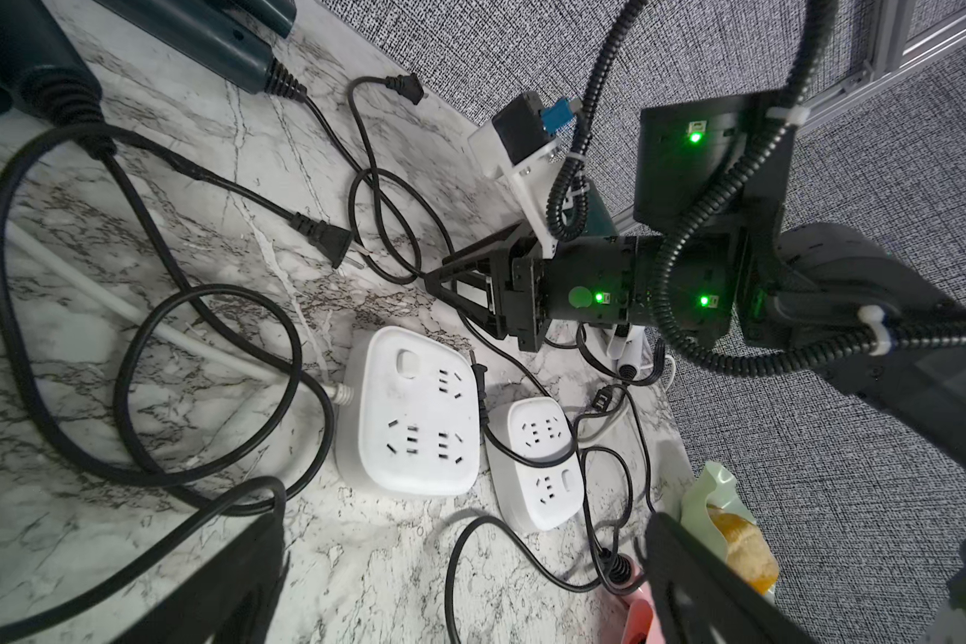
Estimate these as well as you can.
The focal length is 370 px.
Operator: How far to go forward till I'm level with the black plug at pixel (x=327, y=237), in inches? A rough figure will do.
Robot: About 7in
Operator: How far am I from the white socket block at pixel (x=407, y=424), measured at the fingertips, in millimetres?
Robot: About 128mm
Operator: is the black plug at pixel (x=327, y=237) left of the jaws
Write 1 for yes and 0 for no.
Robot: 1
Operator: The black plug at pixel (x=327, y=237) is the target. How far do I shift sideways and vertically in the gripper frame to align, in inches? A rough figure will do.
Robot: Left by 3in, up by 1in
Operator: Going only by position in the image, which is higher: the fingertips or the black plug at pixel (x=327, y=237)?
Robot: The black plug at pixel (x=327, y=237)
